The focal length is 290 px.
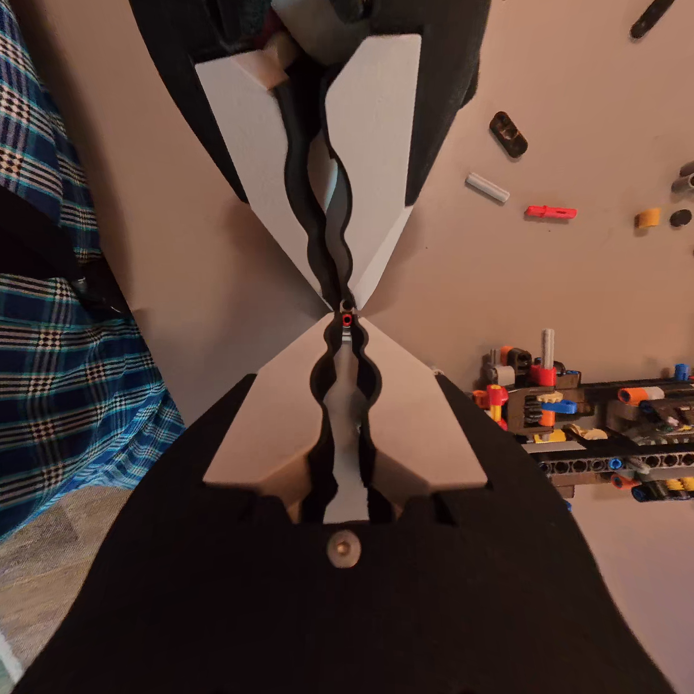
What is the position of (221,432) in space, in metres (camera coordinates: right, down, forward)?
(-0.032, 0.022, 0.074)

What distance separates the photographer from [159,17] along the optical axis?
0.254 ft

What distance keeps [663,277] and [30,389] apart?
0.998ft

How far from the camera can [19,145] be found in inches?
4.17

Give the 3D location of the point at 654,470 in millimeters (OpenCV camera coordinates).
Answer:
(146, 59, 138)

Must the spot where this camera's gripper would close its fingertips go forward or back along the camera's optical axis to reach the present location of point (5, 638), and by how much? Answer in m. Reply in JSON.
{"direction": "forward", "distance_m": 0.923}

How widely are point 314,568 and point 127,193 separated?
194mm

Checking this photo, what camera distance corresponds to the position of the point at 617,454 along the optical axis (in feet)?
0.44

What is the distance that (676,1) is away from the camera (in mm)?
138

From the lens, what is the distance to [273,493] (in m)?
0.06

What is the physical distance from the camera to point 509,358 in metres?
0.15

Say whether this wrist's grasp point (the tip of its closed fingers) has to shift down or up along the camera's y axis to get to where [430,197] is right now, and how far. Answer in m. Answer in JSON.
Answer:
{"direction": "up", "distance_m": 0.064}

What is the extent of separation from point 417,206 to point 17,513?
0.21 meters

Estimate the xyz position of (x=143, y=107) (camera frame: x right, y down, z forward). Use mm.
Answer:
(-104, -123, 149)

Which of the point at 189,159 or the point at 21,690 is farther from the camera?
the point at 189,159

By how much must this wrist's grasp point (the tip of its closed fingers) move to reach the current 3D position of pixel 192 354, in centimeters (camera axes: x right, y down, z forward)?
(-8.8, 1.9, 1.2)

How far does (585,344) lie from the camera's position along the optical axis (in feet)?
0.53

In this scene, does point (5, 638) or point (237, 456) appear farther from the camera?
point (5, 638)

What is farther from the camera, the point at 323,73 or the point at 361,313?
the point at 361,313

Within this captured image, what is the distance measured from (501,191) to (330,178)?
0.285 feet

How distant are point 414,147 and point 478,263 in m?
0.09

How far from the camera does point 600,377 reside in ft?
0.53

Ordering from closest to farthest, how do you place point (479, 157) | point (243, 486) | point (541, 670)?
point (541, 670)
point (243, 486)
point (479, 157)

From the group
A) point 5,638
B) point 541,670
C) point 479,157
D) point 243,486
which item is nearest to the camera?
point 541,670

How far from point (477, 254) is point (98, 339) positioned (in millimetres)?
199

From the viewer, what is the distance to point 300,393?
0.285ft

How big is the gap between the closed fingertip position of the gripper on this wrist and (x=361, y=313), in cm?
1.2
